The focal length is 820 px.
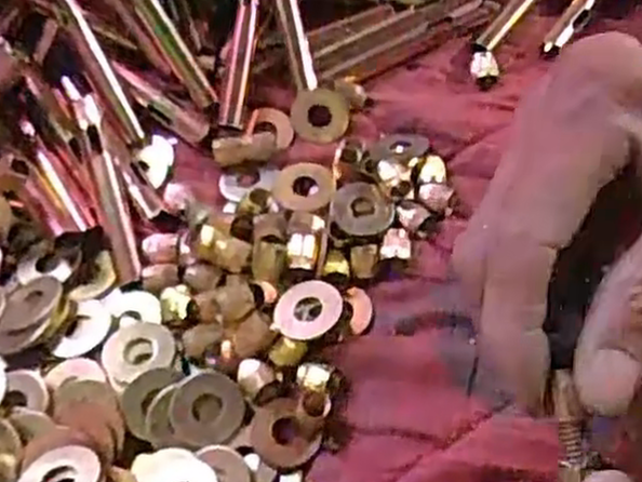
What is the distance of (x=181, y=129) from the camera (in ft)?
1.19

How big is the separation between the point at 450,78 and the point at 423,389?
0.15 metres

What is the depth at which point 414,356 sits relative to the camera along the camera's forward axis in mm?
297

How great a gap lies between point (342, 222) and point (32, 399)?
12.3 cm

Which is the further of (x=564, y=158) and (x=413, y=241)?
(x=413, y=241)

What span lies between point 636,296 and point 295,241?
14.4cm

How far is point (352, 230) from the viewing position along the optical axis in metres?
0.32

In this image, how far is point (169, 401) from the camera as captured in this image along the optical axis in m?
0.30

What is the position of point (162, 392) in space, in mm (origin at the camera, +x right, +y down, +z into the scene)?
(-53, 52, 300)

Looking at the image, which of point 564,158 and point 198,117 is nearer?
point 564,158

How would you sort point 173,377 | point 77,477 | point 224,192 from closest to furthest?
point 77,477 → point 173,377 → point 224,192

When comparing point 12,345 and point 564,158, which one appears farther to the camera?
point 12,345

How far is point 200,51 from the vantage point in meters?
0.38

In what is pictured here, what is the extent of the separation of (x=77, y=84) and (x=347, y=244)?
0.14 metres

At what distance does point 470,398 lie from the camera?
0.28m

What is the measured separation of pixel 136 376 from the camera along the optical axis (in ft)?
1.00

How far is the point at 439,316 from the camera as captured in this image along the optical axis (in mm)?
304

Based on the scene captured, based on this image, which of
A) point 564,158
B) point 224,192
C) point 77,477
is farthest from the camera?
point 224,192

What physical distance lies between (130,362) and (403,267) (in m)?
0.10

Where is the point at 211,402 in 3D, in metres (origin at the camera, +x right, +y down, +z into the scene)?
(-0.036, 0.055, 0.295)

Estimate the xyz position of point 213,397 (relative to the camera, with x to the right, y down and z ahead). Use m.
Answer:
(-0.035, 0.053, 0.296)

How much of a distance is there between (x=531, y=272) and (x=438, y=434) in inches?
3.92

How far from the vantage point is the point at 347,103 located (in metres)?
0.36
